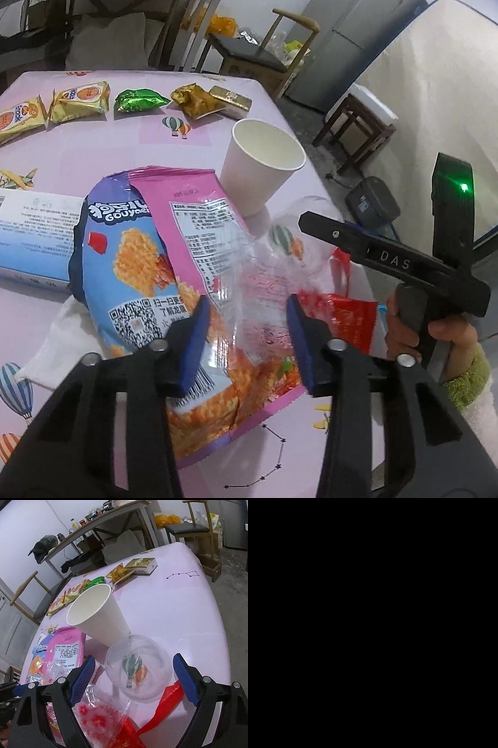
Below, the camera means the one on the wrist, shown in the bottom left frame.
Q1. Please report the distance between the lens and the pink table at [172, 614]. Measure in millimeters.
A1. 177

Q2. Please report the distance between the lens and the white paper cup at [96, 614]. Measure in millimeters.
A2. 124

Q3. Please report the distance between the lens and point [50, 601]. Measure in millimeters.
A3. 754

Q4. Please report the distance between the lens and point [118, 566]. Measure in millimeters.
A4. 298

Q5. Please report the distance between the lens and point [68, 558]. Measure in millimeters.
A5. 1429

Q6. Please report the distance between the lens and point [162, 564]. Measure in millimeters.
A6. 279

